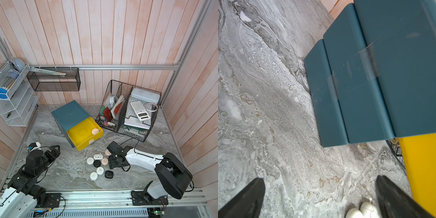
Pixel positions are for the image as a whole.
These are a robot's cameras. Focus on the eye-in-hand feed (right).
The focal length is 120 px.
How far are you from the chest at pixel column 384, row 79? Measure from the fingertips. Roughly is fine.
5 in

